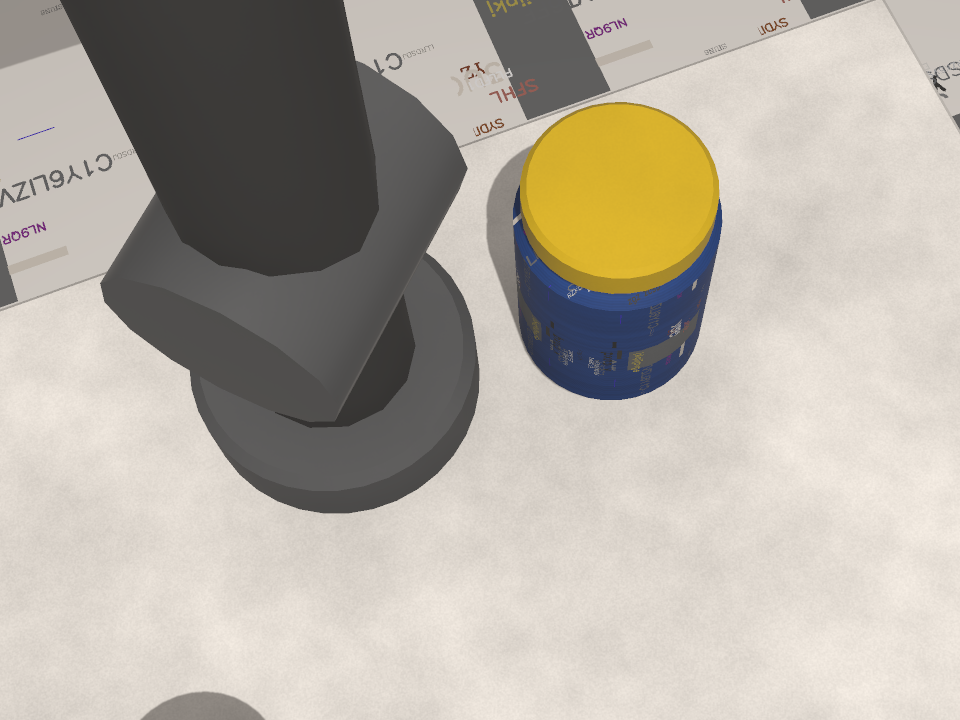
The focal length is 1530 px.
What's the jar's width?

Probably around 6 centimeters.

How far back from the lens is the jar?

Close to 45 centimeters.

